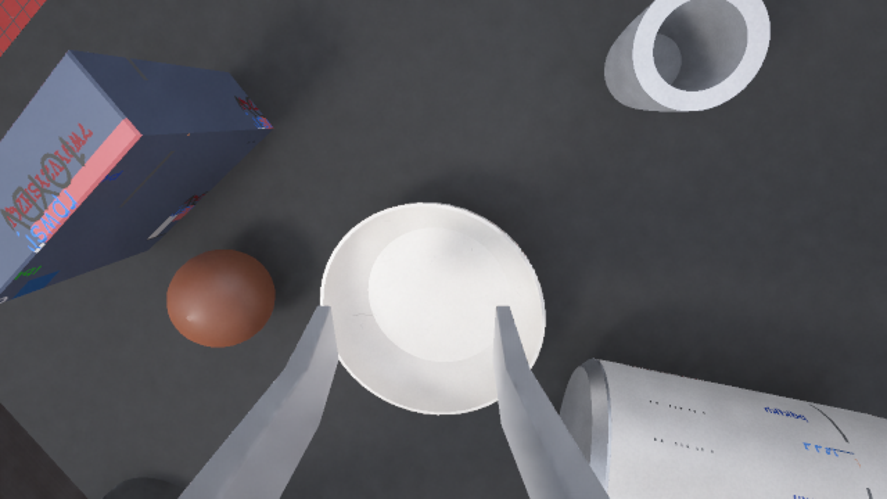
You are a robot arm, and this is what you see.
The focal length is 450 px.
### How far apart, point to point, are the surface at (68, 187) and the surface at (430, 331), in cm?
approx. 13.8 cm

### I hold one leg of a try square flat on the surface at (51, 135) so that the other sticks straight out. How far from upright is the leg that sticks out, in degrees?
approx. 0°

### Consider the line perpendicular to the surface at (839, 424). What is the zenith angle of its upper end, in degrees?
approx. 88°

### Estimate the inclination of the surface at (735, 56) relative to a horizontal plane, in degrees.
approx. 89°

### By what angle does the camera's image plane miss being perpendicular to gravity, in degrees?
approx. 19°

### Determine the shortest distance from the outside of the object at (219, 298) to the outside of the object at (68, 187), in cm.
approx. 2.2 cm

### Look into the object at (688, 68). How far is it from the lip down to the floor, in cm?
approx. 4.8 cm

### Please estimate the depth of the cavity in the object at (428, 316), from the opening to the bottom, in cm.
approx. 1.9 cm

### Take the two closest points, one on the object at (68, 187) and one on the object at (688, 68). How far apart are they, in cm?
approx. 13.5 cm

